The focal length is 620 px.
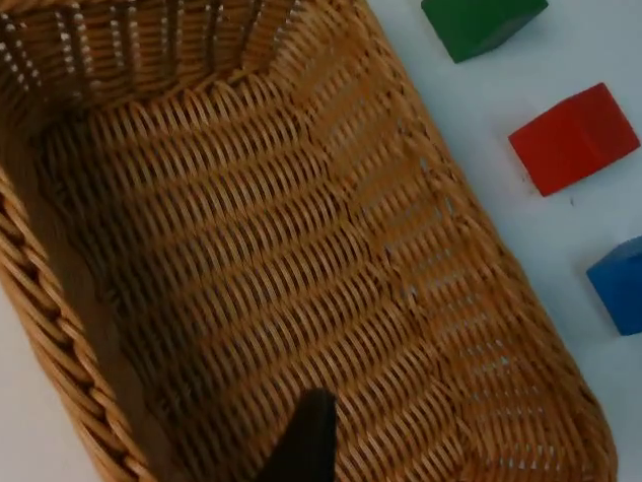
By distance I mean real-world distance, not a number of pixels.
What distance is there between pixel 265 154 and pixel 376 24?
86mm

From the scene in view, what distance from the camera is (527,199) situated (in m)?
0.420

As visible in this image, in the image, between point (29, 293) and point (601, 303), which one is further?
point (601, 303)

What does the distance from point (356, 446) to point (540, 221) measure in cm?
21.0

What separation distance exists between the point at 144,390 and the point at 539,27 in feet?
1.354

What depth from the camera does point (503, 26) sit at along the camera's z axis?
40.1cm

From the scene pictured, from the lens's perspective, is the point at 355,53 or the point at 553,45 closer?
the point at 355,53

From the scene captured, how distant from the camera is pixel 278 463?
84 mm

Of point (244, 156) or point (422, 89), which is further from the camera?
point (422, 89)

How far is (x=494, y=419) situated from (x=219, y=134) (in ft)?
0.670

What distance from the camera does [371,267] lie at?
1.089 feet

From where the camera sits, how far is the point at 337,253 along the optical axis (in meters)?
0.325

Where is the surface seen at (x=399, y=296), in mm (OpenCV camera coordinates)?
(42, 30, 333)

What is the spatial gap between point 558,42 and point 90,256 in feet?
1.325

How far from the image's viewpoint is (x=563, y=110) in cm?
39.3

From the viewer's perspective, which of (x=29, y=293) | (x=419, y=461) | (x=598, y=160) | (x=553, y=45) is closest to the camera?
(x=29, y=293)

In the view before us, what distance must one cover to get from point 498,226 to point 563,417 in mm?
139

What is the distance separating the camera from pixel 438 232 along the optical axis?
1.028 ft

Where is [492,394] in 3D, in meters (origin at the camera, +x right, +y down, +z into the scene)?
(0.088, 0.079, 0.321)

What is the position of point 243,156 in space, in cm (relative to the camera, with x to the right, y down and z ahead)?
(-4.0, -4.3, 32.0)

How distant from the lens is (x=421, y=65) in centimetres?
42.5

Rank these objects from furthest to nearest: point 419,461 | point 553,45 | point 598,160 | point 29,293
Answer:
point 553,45 > point 598,160 > point 419,461 > point 29,293

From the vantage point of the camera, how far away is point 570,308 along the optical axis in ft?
1.308
